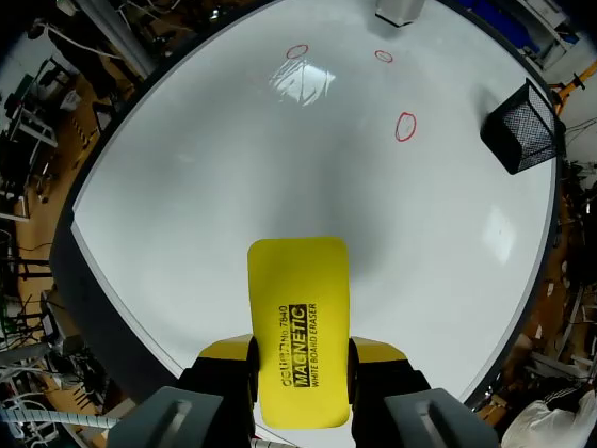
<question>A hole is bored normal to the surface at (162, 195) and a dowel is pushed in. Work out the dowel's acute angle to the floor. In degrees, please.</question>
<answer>~90°</answer>
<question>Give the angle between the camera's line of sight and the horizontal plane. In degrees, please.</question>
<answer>~81°</answer>
